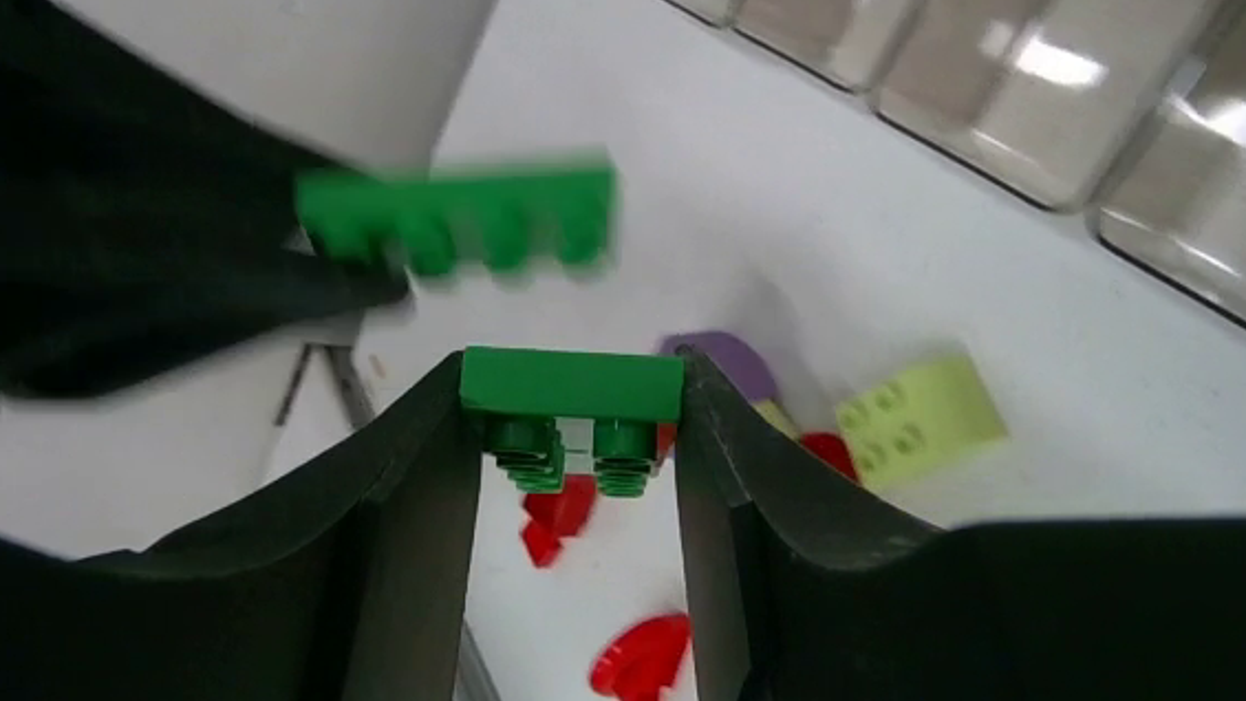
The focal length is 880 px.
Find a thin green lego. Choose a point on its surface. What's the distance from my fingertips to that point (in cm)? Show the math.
Where the fingertips would meet: at (580, 366), depth ~ 14.9 cm
Thin green lego: at (506, 214), depth ~ 16.1 cm
Forward = object depth - fingertip depth = 16.1 - 14.9 = 1.2 cm
Right of the fingertips ~ -1.4 cm
Down from the fingertips ~ -2.6 cm
Total distance = sqrt(forward**2 + right**2 + down**2) = sqrt(1.2**2 + (-1.4)**2 + (-2.6)**2) = 3.2 cm
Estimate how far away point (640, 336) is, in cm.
43.6
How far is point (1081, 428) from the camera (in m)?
0.268
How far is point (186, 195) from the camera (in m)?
0.159
